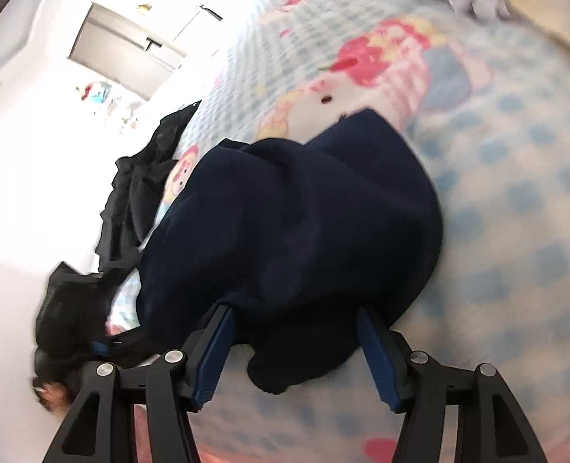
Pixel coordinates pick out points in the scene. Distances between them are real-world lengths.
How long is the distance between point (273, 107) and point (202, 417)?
0.34 metres

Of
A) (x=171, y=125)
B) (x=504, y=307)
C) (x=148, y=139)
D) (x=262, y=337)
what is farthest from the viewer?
(x=148, y=139)

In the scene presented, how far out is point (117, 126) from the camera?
216.2 centimetres

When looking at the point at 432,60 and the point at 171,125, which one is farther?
the point at 171,125

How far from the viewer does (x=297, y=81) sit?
0.859 ft

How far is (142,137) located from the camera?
1.04 m

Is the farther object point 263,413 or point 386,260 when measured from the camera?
point 263,413

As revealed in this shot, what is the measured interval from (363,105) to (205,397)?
0.21 metres

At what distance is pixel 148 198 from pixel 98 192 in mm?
2213

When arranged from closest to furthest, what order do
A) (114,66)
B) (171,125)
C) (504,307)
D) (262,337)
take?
(504,307) < (262,337) < (171,125) < (114,66)

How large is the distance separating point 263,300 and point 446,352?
87 millimetres

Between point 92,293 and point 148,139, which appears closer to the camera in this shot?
point 92,293

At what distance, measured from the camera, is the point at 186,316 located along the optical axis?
135 mm

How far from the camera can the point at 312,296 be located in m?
0.10

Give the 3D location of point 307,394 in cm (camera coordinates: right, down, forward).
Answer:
(1.3, 9.4, 12.2)

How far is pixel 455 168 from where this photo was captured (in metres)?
0.10

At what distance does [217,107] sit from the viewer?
16.63 inches

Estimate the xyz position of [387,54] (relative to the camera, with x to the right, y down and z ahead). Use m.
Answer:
(0.098, -0.176, 0.185)

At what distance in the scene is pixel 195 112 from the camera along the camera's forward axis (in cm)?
55.4

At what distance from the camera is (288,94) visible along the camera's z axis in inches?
10.21

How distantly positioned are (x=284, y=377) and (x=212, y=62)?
0.89 meters

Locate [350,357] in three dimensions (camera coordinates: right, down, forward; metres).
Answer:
(0.034, 0.065, 0.114)

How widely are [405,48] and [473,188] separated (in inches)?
6.94
